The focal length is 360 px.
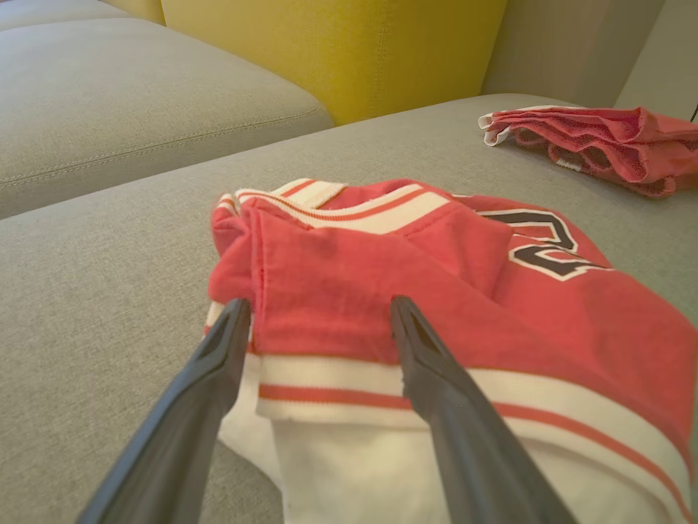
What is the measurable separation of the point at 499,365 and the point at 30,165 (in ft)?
1.648

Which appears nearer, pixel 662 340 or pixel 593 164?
pixel 662 340

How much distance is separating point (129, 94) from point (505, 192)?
0.514 meters

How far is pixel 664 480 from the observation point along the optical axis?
0.307 feet

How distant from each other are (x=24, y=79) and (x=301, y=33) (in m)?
0.471

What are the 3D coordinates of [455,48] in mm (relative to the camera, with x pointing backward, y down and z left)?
(-621, -360, -179)

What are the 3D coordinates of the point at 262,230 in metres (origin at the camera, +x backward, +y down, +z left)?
(-0.103, -0.009, 0.025)

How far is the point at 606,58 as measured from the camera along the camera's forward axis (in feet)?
2.115

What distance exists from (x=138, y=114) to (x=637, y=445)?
1.830 ft

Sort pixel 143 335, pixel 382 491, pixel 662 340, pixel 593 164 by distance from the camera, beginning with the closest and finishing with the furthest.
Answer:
1. pixel 382 491
2. pixel 662 340
3. pixel 143 335
4. pixel 593 164

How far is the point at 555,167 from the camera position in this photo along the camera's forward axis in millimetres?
327

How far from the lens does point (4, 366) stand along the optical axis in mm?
139

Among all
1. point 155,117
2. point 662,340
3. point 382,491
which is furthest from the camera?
point 155,117

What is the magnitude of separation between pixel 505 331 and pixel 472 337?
0.011 meters

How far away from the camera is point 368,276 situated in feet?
0.349

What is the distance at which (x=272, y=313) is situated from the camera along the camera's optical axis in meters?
0.092

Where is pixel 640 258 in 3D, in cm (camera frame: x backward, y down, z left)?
(-23.9, -0.2, -18.7)

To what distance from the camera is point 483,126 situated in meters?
0.371

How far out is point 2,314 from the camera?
161 millimetres

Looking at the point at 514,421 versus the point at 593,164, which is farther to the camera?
the point at 593,164

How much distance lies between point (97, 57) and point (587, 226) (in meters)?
0.830

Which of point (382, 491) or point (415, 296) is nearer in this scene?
point (382, 491)

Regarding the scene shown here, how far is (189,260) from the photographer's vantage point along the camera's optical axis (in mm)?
198
